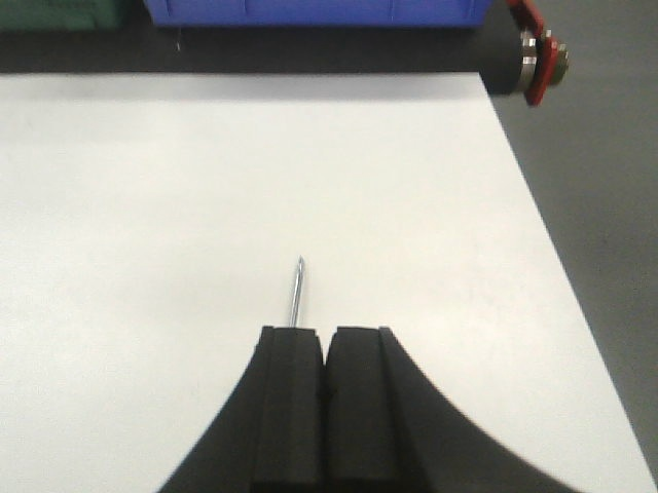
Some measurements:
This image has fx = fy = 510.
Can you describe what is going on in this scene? Two dark gripper fingers reach in from the bottom over a plain white surface, with a thin metal rod pointing away from them. Along the far edge are a dark bar, a blue object, part of a green object, and a red and metal fitting. Grey floor shows on the right.
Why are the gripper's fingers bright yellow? The gripper's fingers are black, not yellow.
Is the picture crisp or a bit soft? A bit soft
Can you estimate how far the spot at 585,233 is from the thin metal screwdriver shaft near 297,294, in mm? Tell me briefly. roughly 1312 millimeters
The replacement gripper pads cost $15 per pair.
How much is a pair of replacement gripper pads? $15
